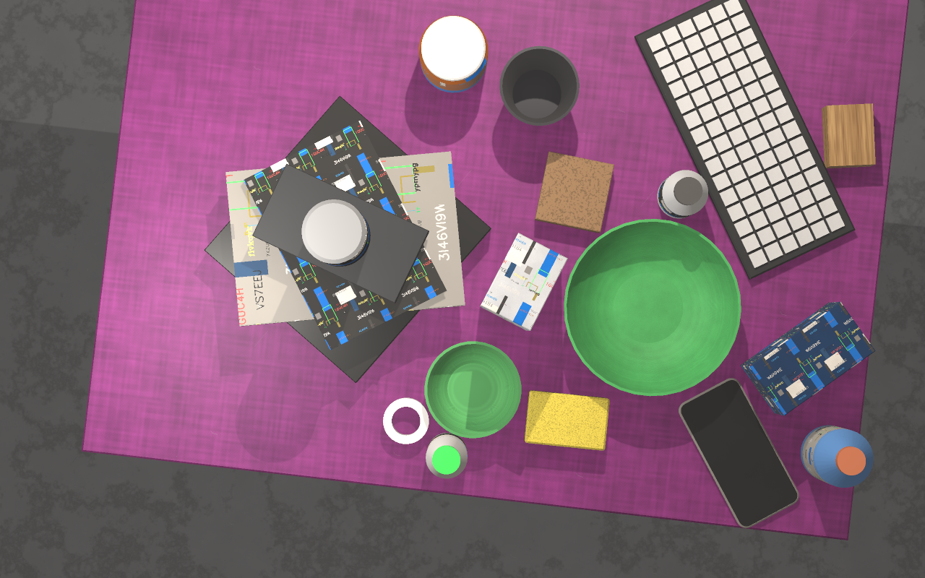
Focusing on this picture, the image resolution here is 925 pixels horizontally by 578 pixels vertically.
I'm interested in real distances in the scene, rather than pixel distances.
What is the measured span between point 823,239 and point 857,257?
0.154 feet

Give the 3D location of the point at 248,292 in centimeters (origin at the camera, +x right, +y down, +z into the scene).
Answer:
(-23.4, 0.4, 251.0)

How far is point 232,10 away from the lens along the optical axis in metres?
2.581

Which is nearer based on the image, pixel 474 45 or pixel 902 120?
pixel 474 45

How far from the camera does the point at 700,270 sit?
2.556m

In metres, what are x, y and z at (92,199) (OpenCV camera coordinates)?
(-0.544, -0.132, 3.385)

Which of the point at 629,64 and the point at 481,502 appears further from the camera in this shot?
the point at 481,502

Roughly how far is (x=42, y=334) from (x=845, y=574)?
1.231 meters

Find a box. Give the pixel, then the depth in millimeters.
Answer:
(808,357), 2492 millimeters

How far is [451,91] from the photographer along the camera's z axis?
256.0cm

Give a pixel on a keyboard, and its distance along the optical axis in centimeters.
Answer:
(744,134), 256.2 centimeters

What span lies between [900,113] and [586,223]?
0.998 metres

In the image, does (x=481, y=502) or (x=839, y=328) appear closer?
(x=839, y=328)

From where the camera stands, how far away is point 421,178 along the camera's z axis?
2.512 meters

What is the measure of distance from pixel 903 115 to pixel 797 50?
2.794 ft

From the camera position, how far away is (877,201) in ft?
8.456

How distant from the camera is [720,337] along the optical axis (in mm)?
2538

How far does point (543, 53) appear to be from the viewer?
2.504m

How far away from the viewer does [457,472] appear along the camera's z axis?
246.2 cm
